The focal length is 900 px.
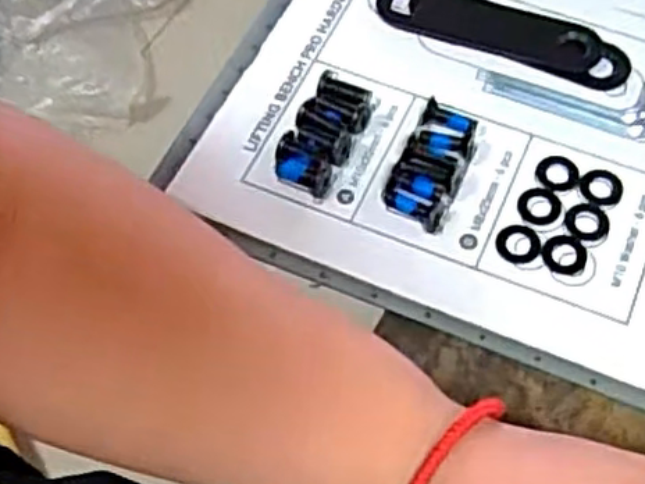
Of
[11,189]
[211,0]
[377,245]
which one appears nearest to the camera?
[11,189]

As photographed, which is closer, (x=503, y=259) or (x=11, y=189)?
(x=11, y=189)

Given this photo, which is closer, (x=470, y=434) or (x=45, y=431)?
(x=470, y=434)

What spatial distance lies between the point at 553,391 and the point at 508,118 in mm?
135

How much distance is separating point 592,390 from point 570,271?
0.052 metres

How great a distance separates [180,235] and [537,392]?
15.5 cm

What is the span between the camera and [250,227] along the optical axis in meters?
0.395

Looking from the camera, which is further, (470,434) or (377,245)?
(377,245)

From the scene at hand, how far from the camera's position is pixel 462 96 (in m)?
0.426

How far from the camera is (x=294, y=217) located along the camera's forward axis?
0.398m

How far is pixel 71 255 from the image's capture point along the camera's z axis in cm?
31.4

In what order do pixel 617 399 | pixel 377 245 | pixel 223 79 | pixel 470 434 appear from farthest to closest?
1. pixel 223 79
2. pixel 377 245
3. pixel 617 399
4. pixel 470 434

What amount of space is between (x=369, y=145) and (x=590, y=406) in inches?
6.02

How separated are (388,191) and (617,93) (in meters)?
0.125

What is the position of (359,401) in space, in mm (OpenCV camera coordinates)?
(13, 53, 302)

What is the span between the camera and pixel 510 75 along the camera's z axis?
43.4cm

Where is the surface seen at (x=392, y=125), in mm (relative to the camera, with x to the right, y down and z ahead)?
(33, -54, 421)

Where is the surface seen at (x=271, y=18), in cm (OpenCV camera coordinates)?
(-2.5, -11.2, 45.8)

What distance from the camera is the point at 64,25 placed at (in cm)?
141.4

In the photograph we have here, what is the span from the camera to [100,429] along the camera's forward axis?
325mm

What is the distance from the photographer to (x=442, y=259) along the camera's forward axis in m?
0.385

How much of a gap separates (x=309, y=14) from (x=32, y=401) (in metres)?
0.234

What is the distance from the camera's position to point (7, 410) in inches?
13.27
